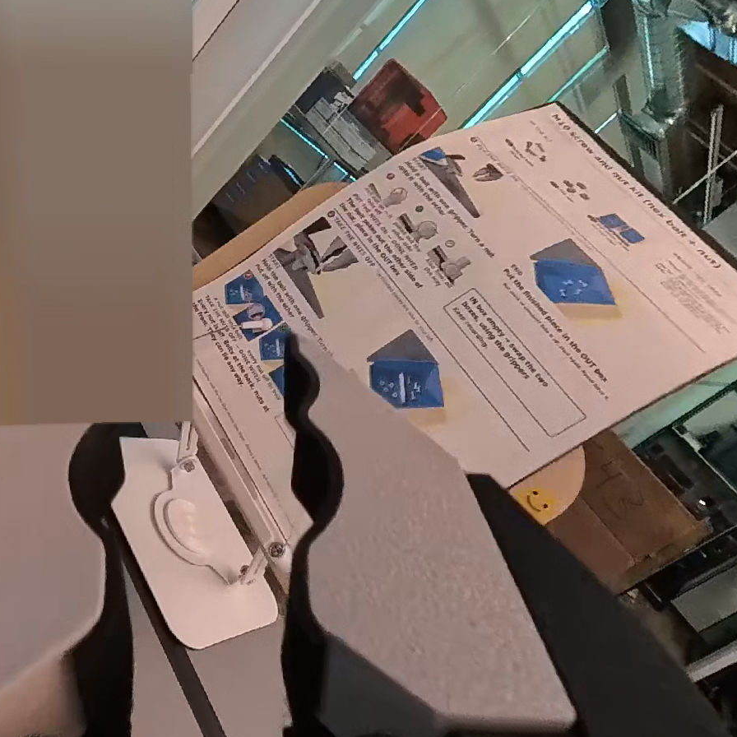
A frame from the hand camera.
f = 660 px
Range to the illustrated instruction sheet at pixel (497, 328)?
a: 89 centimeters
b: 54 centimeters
b: 54 centimeters
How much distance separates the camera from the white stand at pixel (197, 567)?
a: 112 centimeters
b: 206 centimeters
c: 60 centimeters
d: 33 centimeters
c: 60 centimeters
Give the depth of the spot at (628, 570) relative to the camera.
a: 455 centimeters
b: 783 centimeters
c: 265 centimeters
c: 265 centimeters
